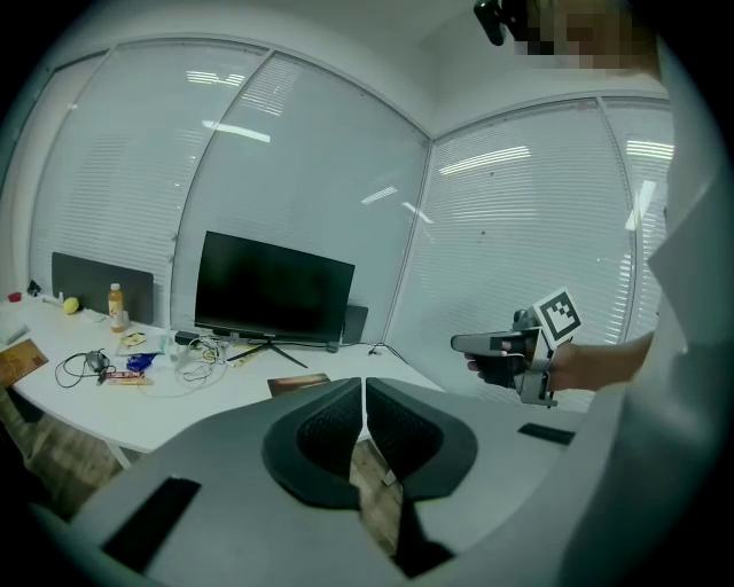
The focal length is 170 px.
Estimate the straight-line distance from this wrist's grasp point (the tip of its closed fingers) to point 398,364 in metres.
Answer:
0.920

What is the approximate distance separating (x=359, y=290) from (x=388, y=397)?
0.962 m

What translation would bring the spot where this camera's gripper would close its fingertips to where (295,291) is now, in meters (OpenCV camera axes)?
(-0.293, -0.061, 0.552)

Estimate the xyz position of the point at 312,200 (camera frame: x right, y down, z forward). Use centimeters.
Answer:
(-27.2, -47.3, 78.8)

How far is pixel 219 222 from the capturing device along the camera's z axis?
59.3cm

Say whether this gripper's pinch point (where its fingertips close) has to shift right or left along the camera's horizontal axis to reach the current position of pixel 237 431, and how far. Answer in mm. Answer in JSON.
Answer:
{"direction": "left", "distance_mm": 48}

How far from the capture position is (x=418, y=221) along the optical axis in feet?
3.754

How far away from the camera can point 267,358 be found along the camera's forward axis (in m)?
0.646

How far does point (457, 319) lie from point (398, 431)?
877mm

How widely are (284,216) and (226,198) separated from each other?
0.283m

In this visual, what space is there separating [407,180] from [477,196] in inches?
19.56

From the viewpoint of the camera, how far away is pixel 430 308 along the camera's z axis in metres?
0.966

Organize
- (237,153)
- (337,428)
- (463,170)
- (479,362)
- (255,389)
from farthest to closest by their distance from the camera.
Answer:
(463,170) > (237,153) > (255,389) > (479,362) > (337,428)

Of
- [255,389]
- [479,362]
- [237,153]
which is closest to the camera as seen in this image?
[479,362]

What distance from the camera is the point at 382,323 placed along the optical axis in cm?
118.2

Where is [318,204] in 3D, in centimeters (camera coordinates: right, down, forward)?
(-24.6, -45.6, 80.9)

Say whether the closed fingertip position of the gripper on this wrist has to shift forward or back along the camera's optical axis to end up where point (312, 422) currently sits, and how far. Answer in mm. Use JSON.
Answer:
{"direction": "back", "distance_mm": 54}

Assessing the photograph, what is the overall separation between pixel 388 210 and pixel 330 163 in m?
0.442

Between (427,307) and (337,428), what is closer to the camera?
(337,428)

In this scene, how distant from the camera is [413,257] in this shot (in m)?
1.142

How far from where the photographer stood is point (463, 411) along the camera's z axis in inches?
2.15

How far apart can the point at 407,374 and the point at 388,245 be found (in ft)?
2.533

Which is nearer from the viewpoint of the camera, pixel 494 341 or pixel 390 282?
pixel 494 341

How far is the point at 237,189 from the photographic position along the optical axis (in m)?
0.600

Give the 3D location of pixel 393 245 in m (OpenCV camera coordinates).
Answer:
(0.180, -0.315, 1.107)

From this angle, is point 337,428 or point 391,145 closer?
point 337,428

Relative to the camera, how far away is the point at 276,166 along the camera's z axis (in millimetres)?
662
